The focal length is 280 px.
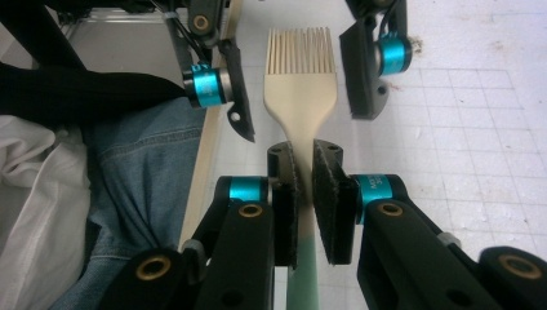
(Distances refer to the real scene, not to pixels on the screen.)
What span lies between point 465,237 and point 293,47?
0.163 m

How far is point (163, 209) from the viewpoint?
0.294 m

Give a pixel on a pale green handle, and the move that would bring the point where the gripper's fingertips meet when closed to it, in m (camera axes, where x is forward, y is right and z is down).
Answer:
[303,271], offset (-0.032, 0.000, 0.027)

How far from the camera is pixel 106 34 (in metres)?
1.272

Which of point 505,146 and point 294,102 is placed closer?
point 294,102

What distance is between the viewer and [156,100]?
13.09 inches

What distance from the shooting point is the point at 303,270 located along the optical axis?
0.265ft

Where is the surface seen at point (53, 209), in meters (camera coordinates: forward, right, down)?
(0.219, -0.174, 0.044)

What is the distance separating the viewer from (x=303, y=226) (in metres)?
0.088

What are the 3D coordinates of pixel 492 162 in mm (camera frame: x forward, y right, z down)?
(201, 157, 6)

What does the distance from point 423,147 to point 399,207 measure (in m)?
0.164

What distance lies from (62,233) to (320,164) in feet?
0.798

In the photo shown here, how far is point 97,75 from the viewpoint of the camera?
0.938 ft

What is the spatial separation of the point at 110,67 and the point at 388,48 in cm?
133.7

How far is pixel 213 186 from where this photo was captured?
0.673 ft

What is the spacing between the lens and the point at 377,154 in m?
0.209

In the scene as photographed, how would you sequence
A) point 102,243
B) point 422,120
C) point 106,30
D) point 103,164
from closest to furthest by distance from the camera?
point 422,120, point 102,243, point 103,164, point 106,30

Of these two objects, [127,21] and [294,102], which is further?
[127,21]
